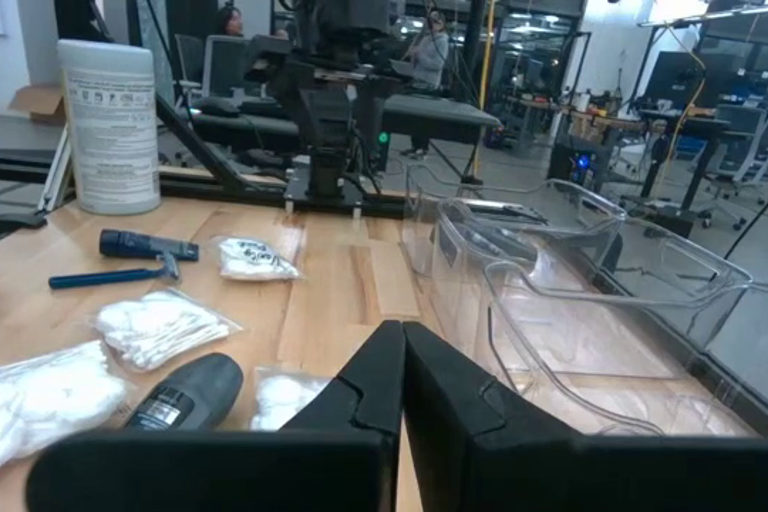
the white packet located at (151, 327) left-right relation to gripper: left
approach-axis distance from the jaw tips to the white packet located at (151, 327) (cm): 22.4
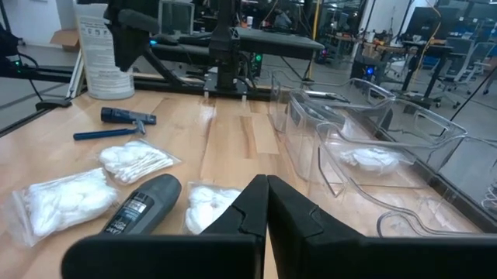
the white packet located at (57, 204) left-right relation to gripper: left
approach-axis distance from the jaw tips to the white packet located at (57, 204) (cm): 12.6
